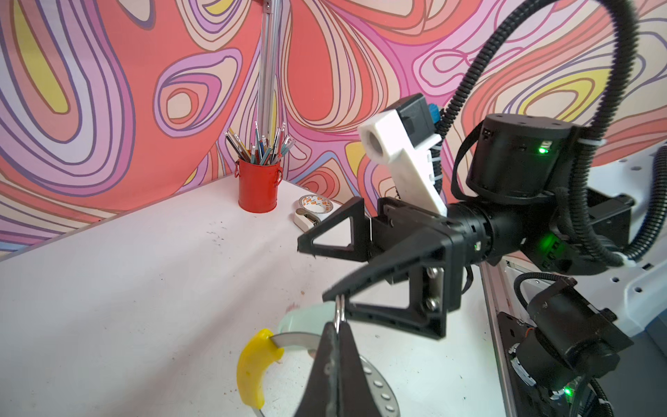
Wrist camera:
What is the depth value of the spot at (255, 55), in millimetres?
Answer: 661 mm from the camera.
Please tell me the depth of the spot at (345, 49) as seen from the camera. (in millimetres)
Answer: Approximately 602 mm.
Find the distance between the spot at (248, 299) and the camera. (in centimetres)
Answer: I'd say 36.7 cm.
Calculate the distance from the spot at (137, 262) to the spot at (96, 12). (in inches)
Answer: Somewhere around 14.8 in.
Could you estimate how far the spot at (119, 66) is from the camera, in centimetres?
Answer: 41.3 cm, roughly.
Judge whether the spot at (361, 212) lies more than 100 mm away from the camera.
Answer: yes
